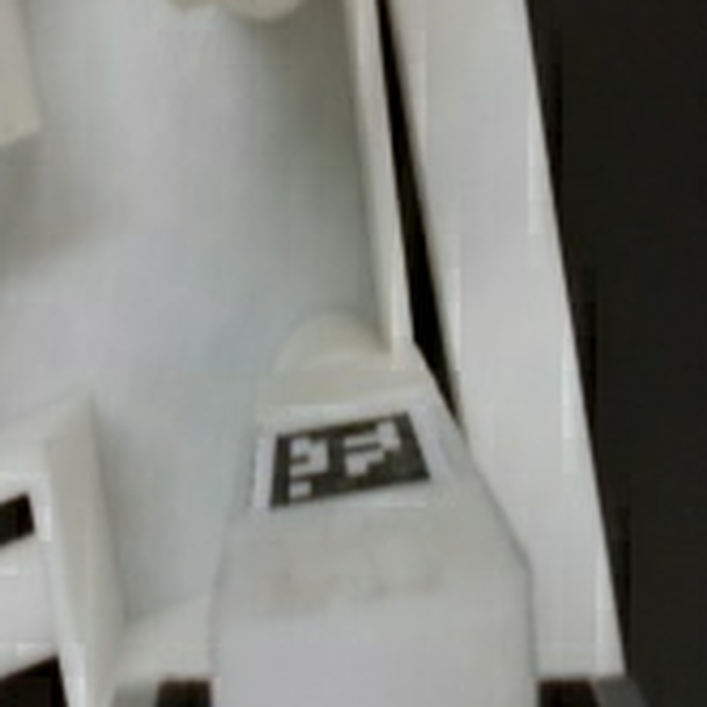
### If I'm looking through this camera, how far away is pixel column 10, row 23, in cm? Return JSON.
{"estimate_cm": 13.2}

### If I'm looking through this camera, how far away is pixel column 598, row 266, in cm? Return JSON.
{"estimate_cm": 14.5}

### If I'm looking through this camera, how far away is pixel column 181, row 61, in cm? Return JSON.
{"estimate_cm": 13.9}

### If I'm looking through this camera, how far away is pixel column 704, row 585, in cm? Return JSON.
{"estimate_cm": 15.3}

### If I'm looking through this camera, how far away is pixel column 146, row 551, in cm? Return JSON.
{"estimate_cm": 14.9}

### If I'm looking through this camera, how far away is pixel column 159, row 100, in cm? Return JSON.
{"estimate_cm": 14.0}

